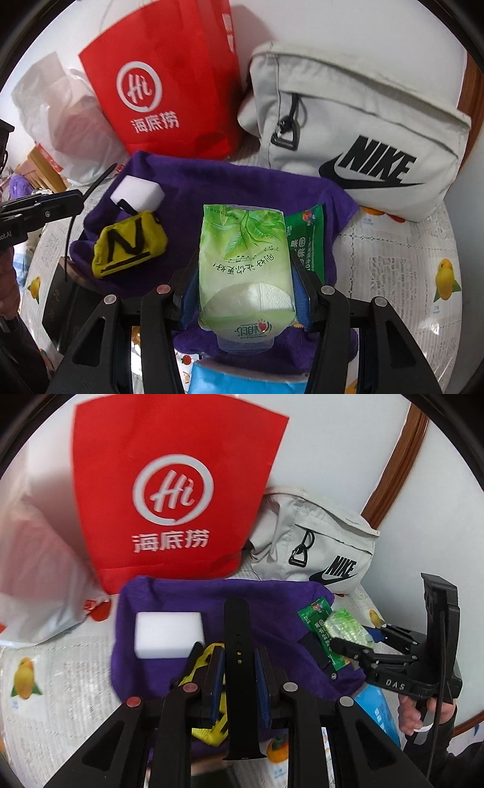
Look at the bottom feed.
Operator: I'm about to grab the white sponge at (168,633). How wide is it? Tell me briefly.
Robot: My estimate is 5.6 cm.
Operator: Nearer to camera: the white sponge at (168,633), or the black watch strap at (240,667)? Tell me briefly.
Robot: The black watch strap, it seems.
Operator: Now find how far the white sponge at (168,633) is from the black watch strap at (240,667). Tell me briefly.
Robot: Straight line: 11.4 cm.
